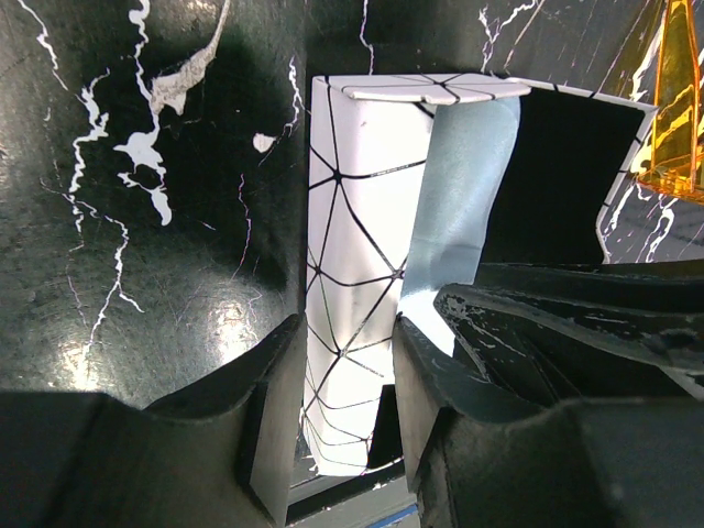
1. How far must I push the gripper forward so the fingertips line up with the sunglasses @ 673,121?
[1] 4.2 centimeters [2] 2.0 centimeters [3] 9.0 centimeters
[3] 9.0 centimeters
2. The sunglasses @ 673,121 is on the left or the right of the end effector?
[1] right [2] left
[1] right
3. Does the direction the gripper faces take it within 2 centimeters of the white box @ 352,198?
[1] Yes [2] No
[2] No
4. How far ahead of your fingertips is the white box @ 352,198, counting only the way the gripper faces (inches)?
0.2 inches
